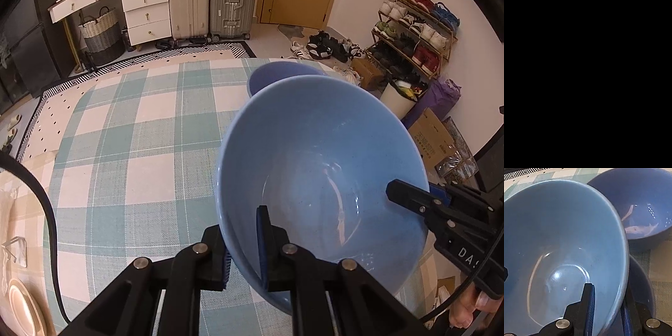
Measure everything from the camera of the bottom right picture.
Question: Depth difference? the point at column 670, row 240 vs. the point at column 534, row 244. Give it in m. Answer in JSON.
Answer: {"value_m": 0.11}

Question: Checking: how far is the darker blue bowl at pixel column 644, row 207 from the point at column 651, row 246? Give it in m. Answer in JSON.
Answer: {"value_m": 0.10}

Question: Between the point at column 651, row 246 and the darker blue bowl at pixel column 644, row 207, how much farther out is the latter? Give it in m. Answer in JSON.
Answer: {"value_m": 0.06}

